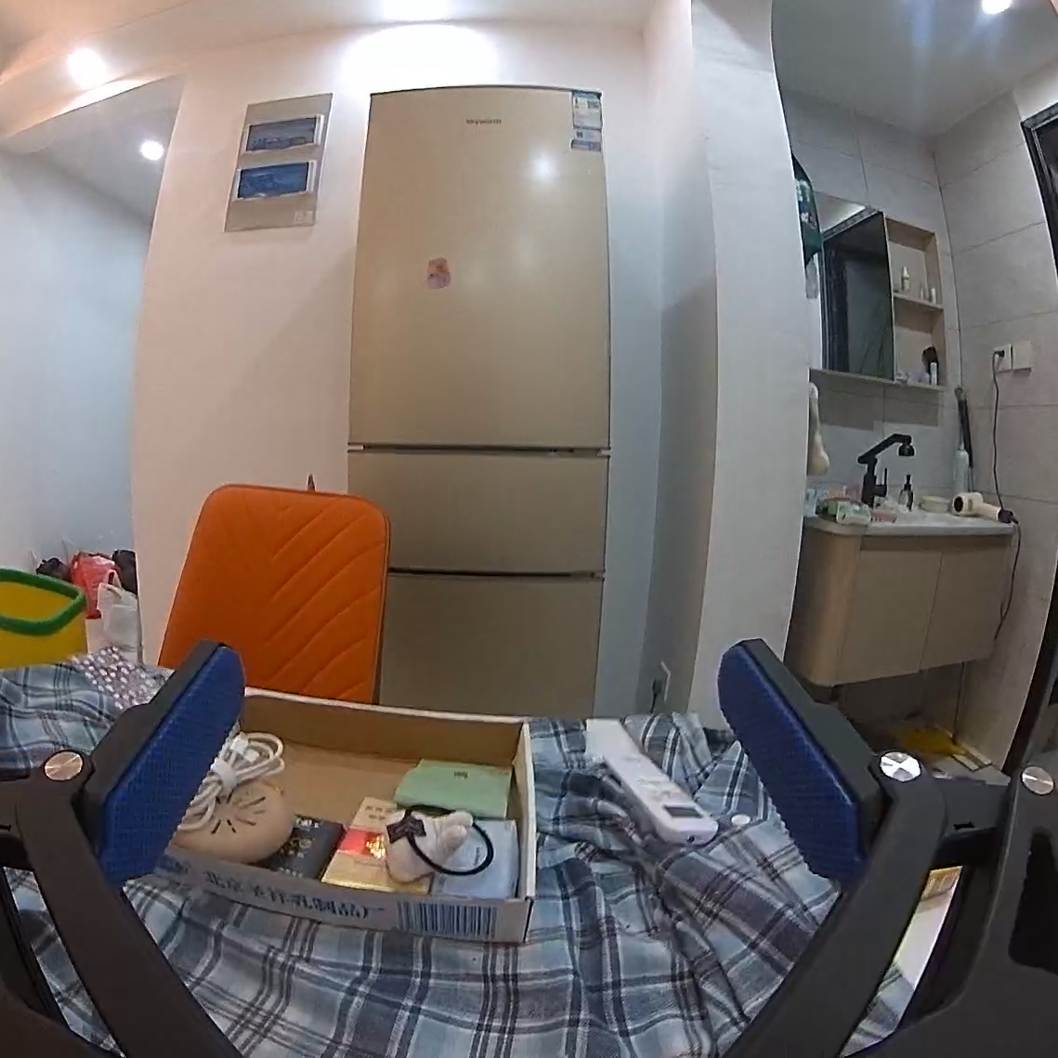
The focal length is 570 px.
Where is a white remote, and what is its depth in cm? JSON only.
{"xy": [667, 803], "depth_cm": 30.4}
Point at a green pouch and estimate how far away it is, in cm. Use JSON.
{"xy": [455, 787], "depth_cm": 33.4}
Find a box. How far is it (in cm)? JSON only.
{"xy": [346, 753], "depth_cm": 39.7}
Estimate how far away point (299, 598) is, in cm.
69.3
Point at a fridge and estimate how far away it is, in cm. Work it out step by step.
Pixel: (481, 254)
Edges: (350, 396), (608, 403)
Span in the image = √((608 − 350)² + (403 − 396)²) = 258 px
True span ≈ 50.7 cm
Distance from the camera = focal length × true span ÷ span in the image = 570 × 50.7 ÷ 258 = 112.0 cm
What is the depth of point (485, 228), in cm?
107.0
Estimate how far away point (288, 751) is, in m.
0.389
